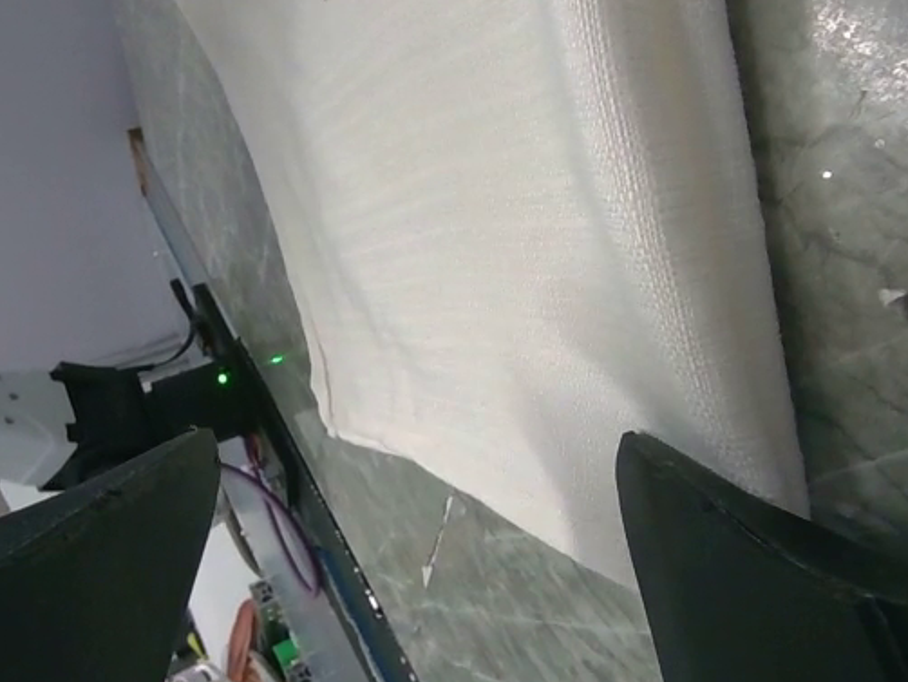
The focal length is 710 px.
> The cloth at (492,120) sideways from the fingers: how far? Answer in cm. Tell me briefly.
Measured left/right from the fingertips, the cloth at (492,120) sits 1.6 cm right.
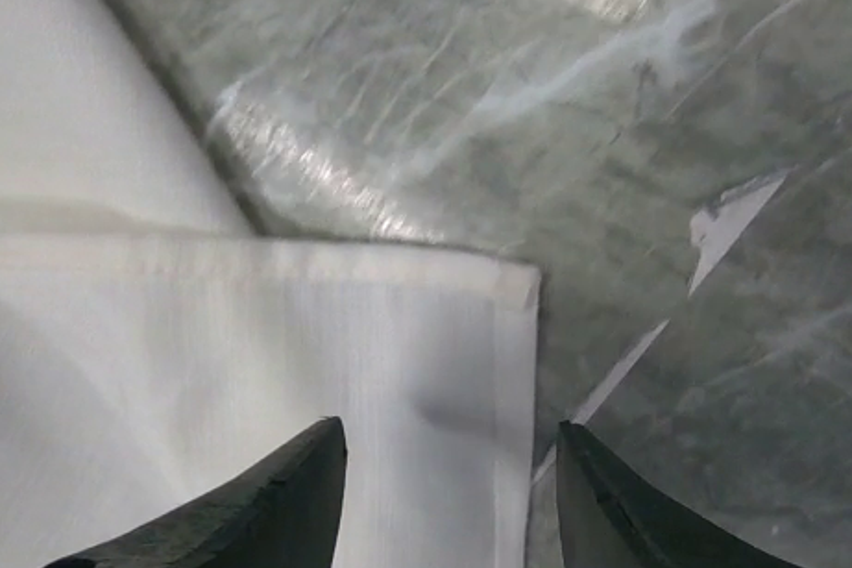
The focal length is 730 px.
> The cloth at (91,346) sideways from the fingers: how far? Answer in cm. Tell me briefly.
Measured left/right from the fingertips, the cloth at (91,346) sits 9.2 cm left.
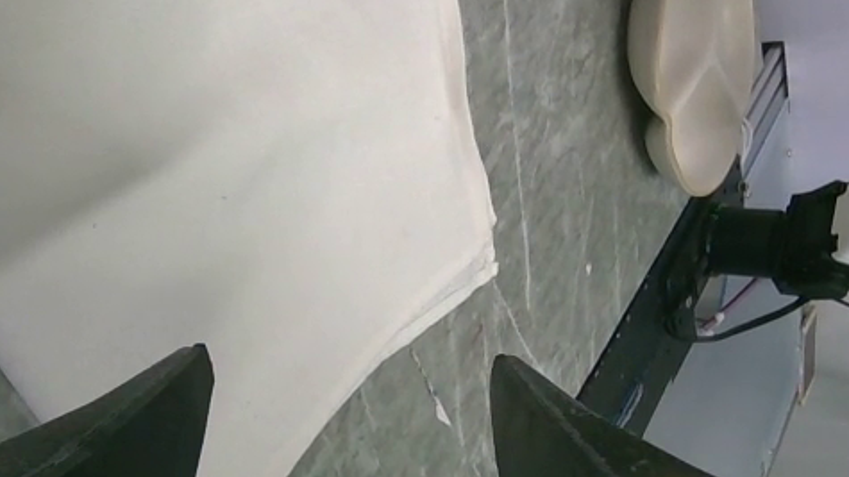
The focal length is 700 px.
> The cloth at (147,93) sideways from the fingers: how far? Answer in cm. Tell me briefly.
Measured left/right from the fingertips, the cloth at (147,93) sits 7.5 cm left.
